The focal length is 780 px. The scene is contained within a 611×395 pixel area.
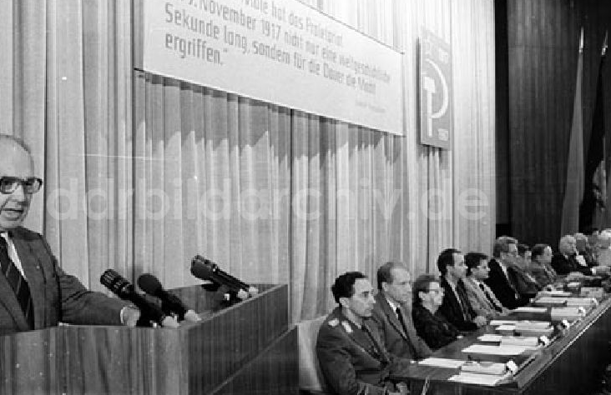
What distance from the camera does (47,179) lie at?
301cm

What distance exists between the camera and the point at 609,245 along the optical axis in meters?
10.00

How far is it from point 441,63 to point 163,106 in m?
4.59

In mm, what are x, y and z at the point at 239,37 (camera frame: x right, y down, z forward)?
(-317, -761, 3750)

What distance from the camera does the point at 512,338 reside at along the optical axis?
142 inches

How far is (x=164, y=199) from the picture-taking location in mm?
3606

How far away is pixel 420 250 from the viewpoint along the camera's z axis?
7.25 metres

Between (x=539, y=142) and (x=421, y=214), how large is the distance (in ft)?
13.0

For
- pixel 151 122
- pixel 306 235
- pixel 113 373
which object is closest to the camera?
pixel 113 373

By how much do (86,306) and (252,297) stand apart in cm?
48

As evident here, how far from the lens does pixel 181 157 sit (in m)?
3.74

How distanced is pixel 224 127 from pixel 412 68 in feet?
11.0

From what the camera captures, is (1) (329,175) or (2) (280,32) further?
(1) (329,175)

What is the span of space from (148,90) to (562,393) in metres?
2.21

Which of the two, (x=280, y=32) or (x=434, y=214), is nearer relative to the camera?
(x=280, y=32)

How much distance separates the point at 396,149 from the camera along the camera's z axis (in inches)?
262

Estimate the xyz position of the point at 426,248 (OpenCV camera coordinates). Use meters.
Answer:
(1.13, 0.48, 7.37)

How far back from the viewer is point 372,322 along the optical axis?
166 inches

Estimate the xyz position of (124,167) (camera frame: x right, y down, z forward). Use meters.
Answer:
(-0.77, -0.13, 3.33)

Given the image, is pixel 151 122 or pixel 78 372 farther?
pixel 151 122

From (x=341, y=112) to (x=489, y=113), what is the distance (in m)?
5.29

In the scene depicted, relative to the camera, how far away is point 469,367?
2.77m

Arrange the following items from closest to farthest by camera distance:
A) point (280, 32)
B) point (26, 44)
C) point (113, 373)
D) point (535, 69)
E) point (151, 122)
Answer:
point (113, 373) < point (26, 44) < point (151, 122) < point (280, 32) < point (535, 69)
